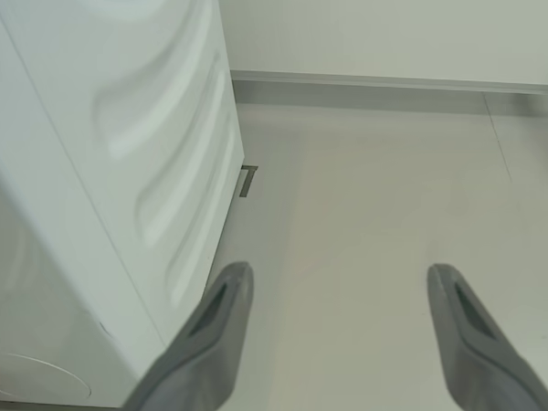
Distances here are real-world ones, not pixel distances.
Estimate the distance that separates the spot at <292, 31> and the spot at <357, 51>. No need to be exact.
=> 124 millimetres.
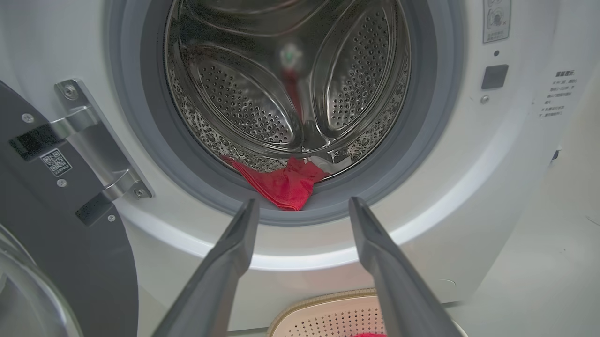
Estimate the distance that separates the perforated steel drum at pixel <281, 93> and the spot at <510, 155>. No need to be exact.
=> 456 millimetres.
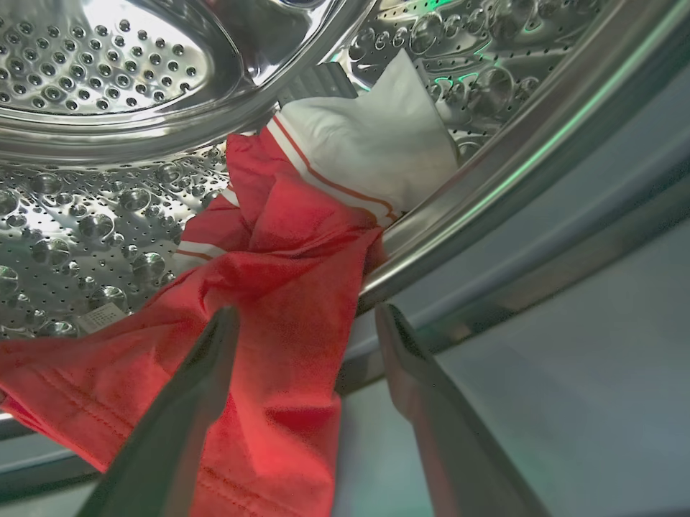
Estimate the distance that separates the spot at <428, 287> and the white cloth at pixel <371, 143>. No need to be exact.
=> 133 millimetres.
